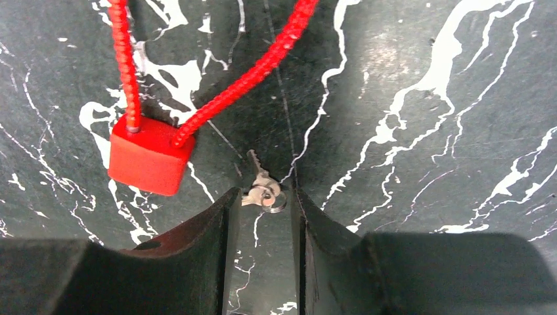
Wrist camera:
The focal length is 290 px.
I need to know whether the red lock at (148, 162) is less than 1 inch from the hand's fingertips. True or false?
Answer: false
